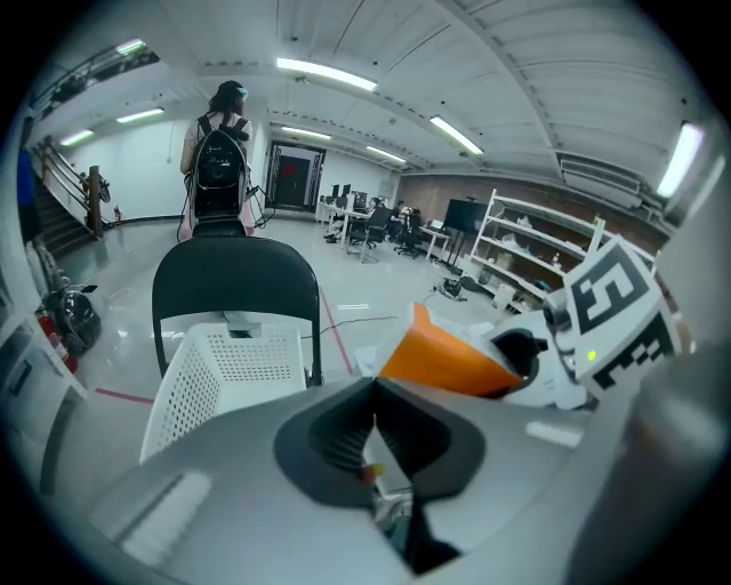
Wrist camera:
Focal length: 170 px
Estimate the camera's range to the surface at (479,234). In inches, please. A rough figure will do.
119 inches
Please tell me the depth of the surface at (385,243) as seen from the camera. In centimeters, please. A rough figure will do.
482 centimeters
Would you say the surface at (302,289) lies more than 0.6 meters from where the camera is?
no
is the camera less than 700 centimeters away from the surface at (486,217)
yes
